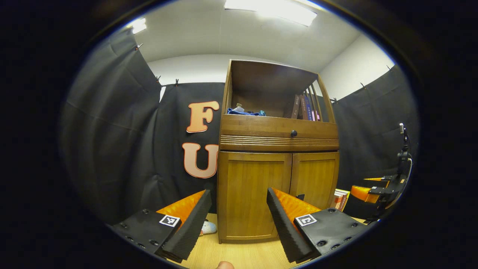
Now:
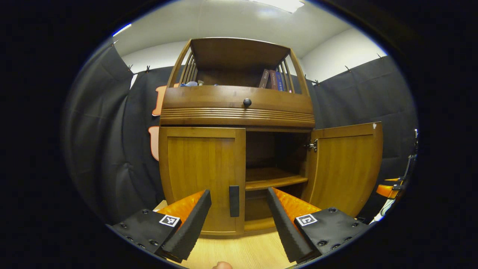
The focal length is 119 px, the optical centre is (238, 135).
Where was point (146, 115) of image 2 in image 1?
[179, 130]
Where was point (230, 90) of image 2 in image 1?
[279, 121]
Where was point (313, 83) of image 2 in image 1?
[332, 101]
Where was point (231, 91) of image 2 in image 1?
[280, 122]
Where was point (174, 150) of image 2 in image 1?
[234, 171]
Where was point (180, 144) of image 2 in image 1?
[240, 167]
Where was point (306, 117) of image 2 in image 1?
[333, 142]
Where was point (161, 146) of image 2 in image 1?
[221, 168]
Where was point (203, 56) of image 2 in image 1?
[240, 78]
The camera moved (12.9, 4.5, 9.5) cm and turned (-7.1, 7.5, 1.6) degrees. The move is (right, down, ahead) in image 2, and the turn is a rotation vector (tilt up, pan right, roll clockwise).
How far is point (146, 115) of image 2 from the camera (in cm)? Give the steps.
Same point in image 1: (179, 130)
Lens distortion: too large to triangulate
Depth by eye ≈ 75.5 cm
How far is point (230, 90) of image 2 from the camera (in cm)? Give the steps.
Same point in image 1: (279, 121)
Lens distortion: too large to triangulate
Depth by eye ≈ 36.7 cm
